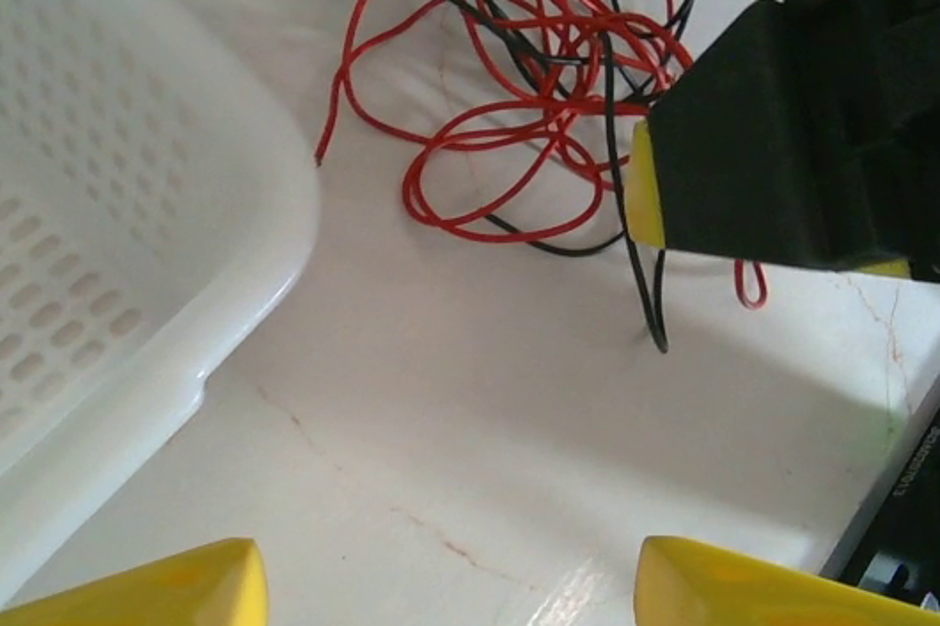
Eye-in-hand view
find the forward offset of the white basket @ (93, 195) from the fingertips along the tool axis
~0.156 m

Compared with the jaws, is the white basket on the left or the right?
left

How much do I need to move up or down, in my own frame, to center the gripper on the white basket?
0.007 m up

